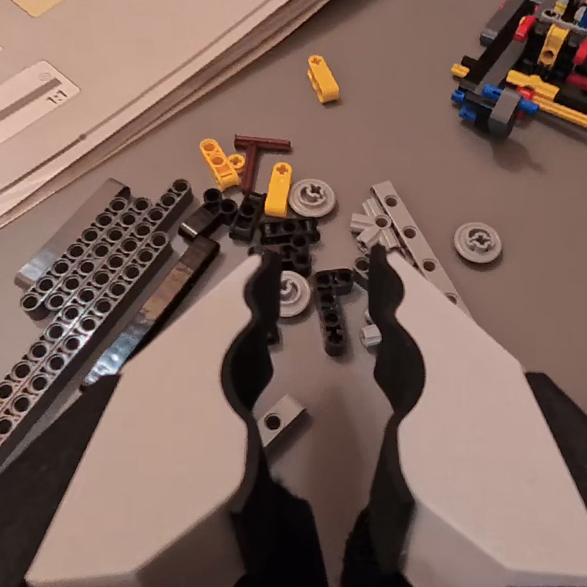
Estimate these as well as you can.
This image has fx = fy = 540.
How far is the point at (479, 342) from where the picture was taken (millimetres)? Approximately 100 millimetres.
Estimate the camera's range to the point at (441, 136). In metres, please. Approximately 0.242 metres.
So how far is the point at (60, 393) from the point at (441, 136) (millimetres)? Approximately 187 millimetres.
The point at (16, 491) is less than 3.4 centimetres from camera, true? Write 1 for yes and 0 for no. 0
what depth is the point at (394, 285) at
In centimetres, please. Approximately 12.2 centimetres.
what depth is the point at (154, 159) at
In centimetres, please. Approximately 23.5 centimetres.
